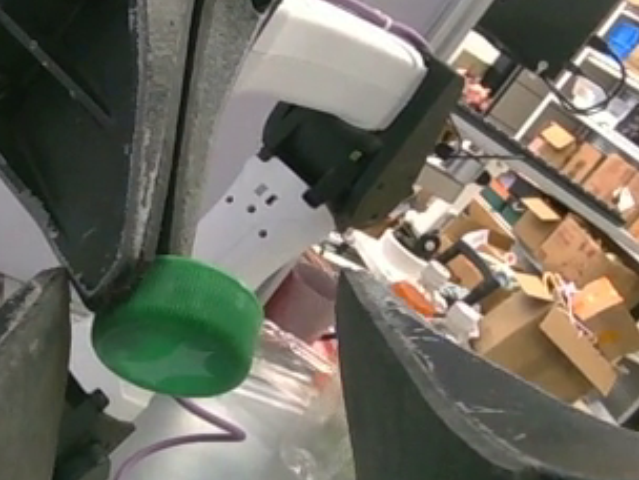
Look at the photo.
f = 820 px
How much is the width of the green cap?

0.024 metres.

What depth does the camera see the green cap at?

0.136 metres.

